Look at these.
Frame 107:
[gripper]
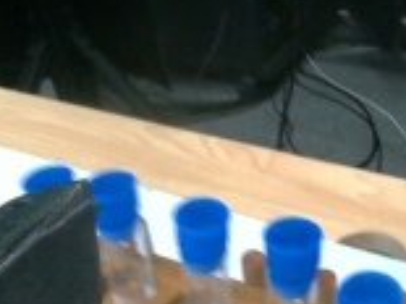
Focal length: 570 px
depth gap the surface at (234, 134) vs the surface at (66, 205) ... 1.6 meters
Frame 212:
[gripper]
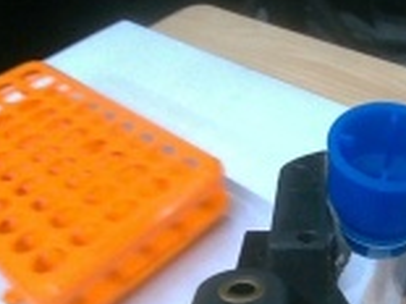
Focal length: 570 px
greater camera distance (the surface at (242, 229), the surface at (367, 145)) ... the surface at (242, 229)
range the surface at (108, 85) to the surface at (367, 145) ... 0.5 meters
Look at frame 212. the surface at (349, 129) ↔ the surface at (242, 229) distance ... 0.3 meters
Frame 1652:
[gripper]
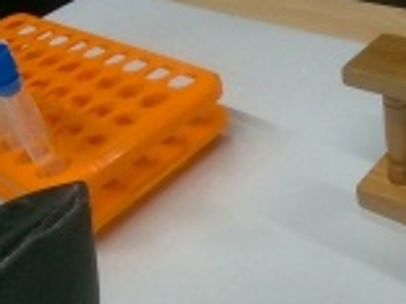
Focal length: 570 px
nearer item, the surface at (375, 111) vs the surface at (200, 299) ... the surface at (200, 299)
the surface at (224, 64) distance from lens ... 0.5 meters
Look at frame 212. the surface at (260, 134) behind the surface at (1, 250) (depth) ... 0.1 meters
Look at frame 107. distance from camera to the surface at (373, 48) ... 2.0 meters
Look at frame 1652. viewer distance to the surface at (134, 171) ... 0.3 meters
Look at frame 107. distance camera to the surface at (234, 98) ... 1.8 meters
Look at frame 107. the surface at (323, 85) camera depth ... 1.8 meters
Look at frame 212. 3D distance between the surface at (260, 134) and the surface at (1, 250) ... 0.2 meters
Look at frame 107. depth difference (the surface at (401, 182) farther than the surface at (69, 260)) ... 0.3 meters
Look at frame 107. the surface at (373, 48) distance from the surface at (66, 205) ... 2.0 meters
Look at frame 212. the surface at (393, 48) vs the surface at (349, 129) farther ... the surface at (393, 48)
